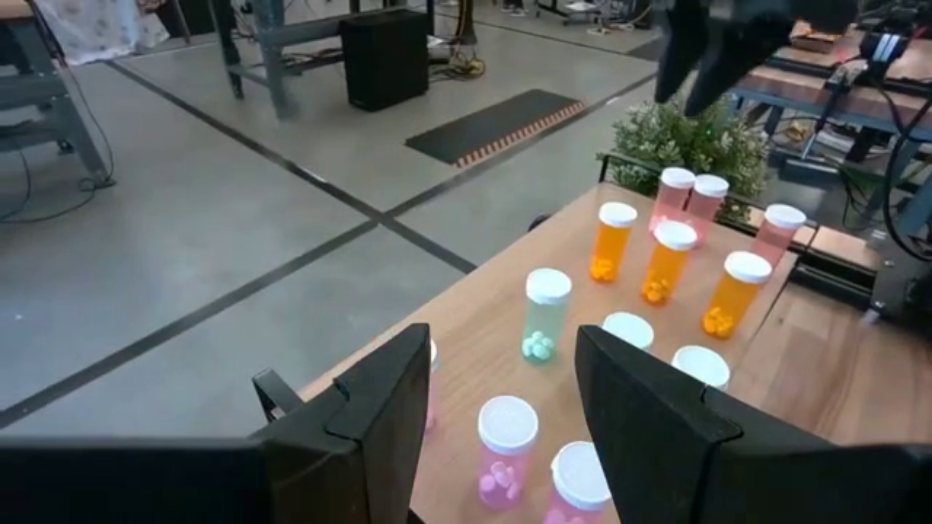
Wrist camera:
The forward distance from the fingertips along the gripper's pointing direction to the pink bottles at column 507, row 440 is 6.6cm.
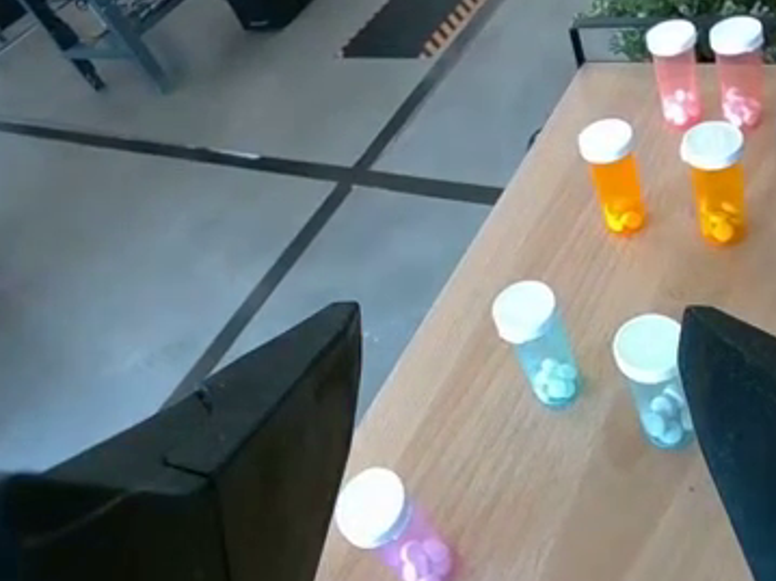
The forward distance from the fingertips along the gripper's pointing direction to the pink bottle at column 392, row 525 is 9.2cm.
